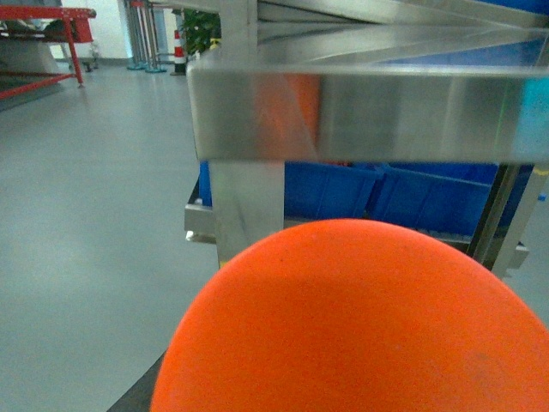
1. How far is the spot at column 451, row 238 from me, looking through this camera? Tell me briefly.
Seen from the camera, the spot at column 451, row 238 lies at a depth of 97.3cm.
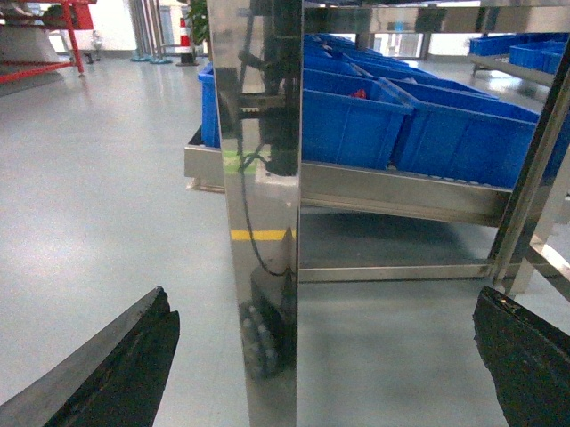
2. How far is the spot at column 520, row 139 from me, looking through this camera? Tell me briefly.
Seen from the camera, the spot at column 520, row 139 lies at a depth of 86.4cm.
